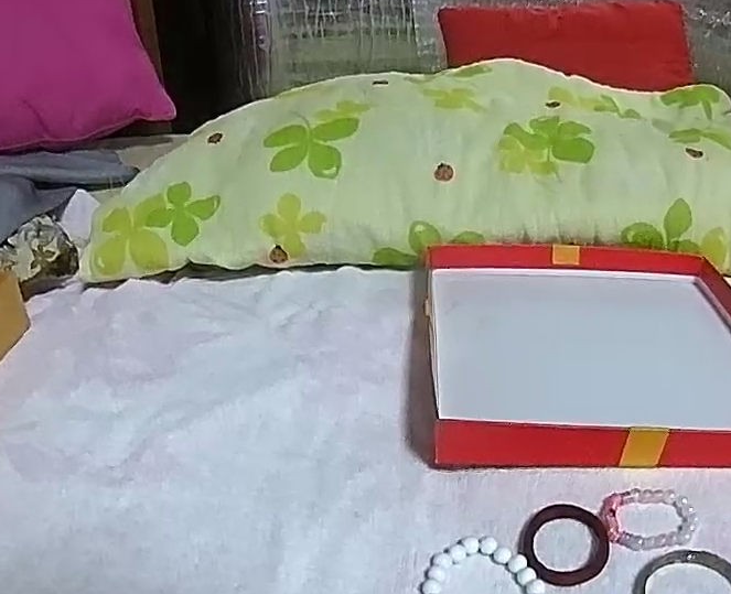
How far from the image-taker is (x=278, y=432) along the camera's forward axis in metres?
0.426

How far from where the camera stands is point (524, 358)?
0.485m

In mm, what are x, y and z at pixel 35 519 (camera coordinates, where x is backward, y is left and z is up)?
(-362, 202, -129)

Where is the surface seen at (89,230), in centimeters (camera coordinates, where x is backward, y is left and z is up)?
(-71.0, 30.2, 8.4)

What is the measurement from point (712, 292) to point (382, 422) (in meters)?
0.347

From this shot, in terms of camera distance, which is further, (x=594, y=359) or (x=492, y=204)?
(x=492, y=204)

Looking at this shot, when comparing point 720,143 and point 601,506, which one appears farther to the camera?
point 720,143

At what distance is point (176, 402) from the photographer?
45.9 cm

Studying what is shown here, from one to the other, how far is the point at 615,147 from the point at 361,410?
0.395 meters

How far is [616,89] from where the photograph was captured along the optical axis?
2.894 ft

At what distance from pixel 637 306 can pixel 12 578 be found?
1.687 feet

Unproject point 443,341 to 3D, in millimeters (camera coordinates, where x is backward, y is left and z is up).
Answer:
(-510, -59, -32)

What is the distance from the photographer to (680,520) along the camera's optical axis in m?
0.337

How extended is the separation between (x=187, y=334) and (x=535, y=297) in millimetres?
294

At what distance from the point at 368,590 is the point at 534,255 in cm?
38.2

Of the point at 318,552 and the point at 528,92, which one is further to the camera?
the point at 528,92

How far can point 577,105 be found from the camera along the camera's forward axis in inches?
30.73

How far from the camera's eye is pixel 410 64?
3.842 feet

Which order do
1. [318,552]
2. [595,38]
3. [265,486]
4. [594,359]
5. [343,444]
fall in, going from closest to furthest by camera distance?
[318,552] → [265,486] → [343,444] → [594,359] → [595,38]

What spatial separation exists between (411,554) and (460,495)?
54mm

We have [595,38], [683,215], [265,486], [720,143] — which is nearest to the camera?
[265,486]

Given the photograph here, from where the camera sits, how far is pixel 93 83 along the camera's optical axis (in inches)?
32.73

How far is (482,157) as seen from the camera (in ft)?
2.098
